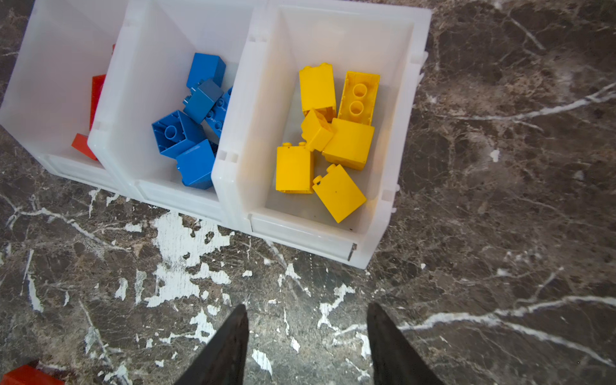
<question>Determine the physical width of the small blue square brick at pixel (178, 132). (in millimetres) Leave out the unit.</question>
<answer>42</answer>
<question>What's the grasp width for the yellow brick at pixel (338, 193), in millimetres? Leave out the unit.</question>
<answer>31</answer>
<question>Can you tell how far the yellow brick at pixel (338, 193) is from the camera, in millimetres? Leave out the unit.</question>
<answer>190</answer>
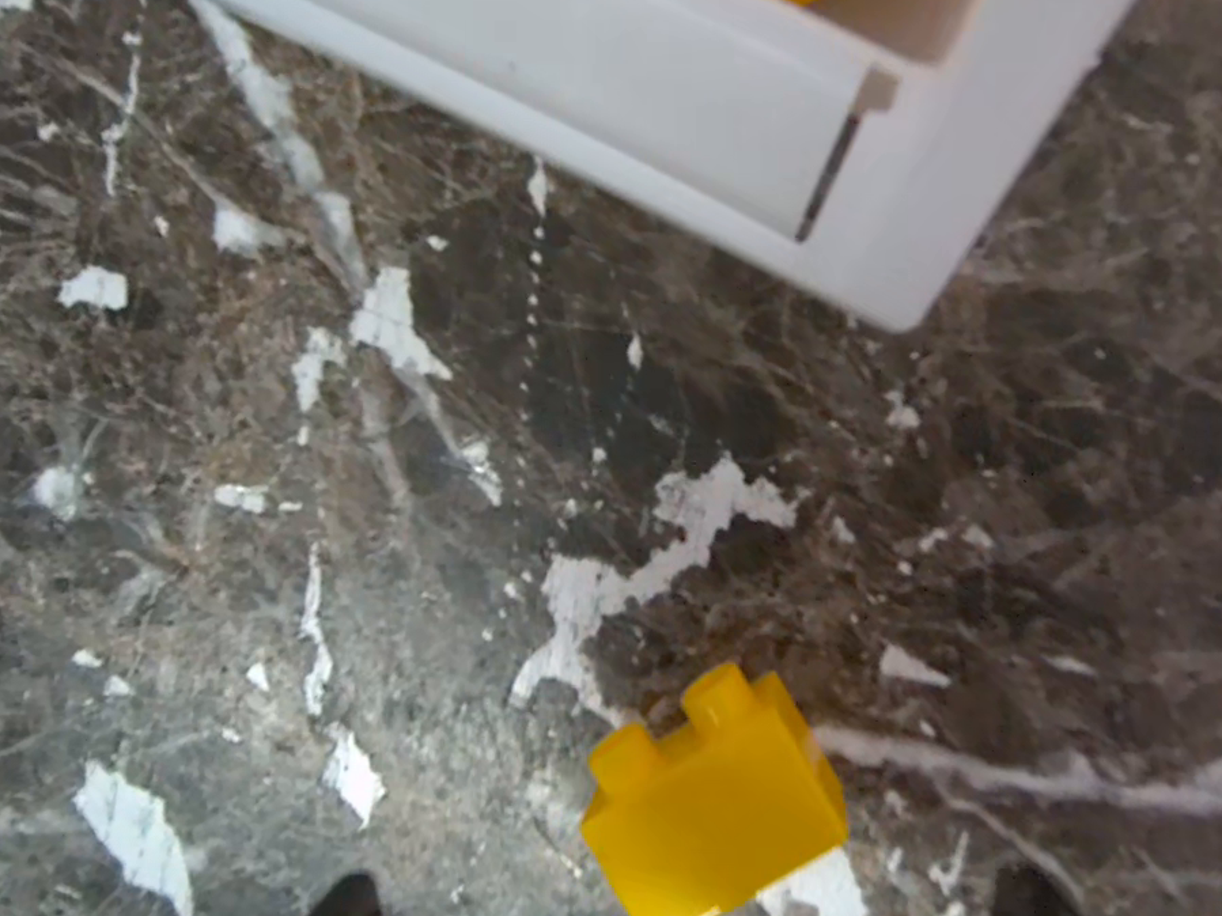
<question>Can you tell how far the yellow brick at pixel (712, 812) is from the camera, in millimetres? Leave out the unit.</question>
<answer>122</answer>
